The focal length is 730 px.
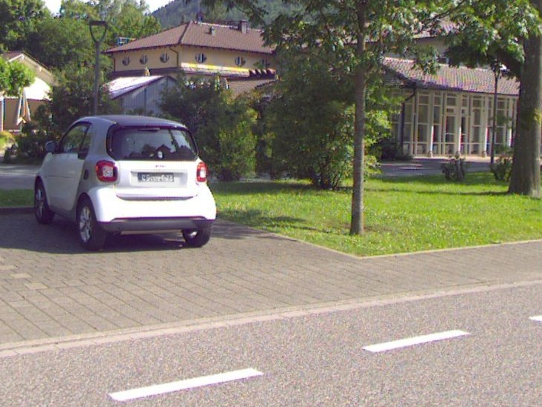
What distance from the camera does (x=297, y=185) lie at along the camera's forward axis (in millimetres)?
15705

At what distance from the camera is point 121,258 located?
8027 millimetres

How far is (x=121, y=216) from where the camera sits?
8388 mm

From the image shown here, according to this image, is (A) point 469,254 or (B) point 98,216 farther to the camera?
(A) point 469,254

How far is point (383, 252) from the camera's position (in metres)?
9.65

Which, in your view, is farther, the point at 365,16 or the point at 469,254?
the point at 365,16

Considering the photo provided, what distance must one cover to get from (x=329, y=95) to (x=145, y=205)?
25.5ft

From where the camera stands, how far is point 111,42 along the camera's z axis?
70.5 metres

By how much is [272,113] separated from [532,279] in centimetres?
869

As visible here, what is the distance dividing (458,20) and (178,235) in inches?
248

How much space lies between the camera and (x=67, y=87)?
27.1m

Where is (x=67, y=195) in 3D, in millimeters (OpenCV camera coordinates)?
(-2554, -89, 8864)

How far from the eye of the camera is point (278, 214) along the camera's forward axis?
11856mm

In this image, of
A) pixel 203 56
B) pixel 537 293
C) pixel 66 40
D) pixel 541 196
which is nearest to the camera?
pixel 537 293

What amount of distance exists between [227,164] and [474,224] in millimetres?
7803

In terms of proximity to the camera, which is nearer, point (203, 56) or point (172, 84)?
point (172, 84)

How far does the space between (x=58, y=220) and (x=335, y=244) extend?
377cm

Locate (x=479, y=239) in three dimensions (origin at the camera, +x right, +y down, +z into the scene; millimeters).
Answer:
(2856, 453, 10967)

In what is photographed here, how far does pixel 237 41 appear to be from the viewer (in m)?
67.0

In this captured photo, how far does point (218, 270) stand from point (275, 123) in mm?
9168

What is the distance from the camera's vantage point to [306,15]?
1180 centimetres

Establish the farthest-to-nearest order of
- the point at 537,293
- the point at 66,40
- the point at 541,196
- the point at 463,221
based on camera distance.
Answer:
the point at 66,40
the point at 541,196
the point at 463,221
the point at 537,293

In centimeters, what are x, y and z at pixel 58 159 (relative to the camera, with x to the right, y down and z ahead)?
(-271, -53, 902)
